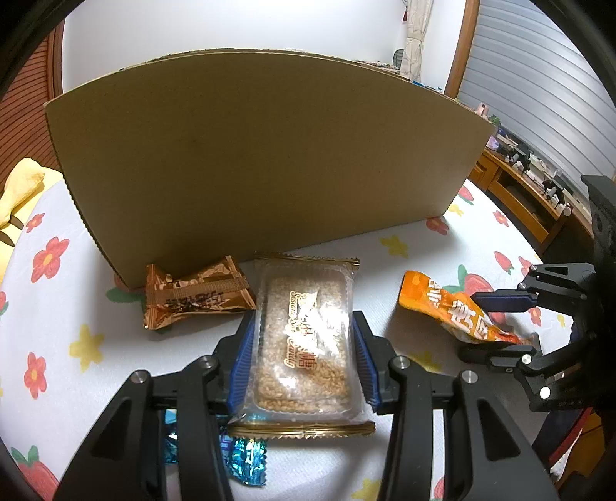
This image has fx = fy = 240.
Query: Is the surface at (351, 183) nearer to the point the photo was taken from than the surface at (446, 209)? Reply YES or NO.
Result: YES.
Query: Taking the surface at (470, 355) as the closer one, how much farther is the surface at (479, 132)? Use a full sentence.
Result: The offset in depth of the surface at (479, 132) relative to the surface at (470, 355) is 0.021 meters.
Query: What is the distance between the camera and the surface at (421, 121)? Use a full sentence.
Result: Along the camera's viewing axis, the surface at (421, 121) is 0.112 meters out.
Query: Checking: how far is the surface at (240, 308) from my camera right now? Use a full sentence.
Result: The distance between the lens and the surface at (240, 308) is 0.124 meters.
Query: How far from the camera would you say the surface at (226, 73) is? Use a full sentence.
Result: The distance from the camera to the surface at (226, 73) is 0.060 meters.
